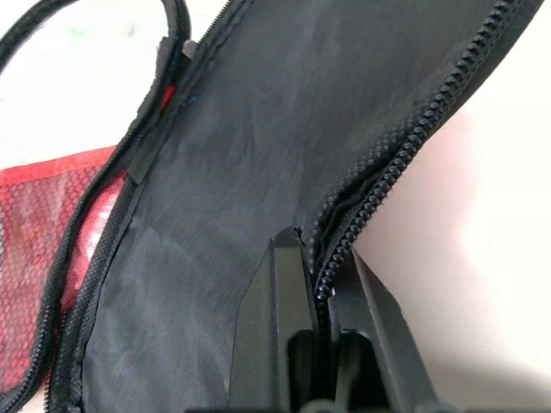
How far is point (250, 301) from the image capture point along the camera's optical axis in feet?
0.215

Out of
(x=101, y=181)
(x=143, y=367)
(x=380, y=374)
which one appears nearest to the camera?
(x=380, y=374)

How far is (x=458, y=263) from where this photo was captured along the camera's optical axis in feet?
0.346

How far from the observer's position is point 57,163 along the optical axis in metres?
0.179

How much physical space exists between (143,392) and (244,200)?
75 millimetres

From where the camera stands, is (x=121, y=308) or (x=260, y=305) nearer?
(x=260, y=305)

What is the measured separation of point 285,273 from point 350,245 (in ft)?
0.047

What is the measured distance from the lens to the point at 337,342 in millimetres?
61

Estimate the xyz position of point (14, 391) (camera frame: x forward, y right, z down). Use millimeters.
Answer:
(140, -107, 77)

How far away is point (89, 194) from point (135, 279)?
0.050 meters

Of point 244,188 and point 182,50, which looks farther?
point 182,50

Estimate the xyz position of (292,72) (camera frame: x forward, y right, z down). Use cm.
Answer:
(13.9, 0.8, -5.5)

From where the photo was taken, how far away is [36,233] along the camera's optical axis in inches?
6.38

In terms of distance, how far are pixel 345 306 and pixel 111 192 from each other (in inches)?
5.12

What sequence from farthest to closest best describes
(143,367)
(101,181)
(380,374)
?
(101,181) → (143,367) → (380,374)

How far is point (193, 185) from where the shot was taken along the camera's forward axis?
14.1 cm

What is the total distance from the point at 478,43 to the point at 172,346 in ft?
0.395

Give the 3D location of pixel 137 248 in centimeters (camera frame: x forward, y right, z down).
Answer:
(14.3, -5.7, 1.8)

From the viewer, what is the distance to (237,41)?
0.160 m

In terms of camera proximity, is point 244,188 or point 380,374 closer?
point 380,374

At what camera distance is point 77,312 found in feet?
0.456

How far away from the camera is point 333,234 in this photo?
71 mm

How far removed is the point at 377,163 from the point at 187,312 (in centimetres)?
8.4
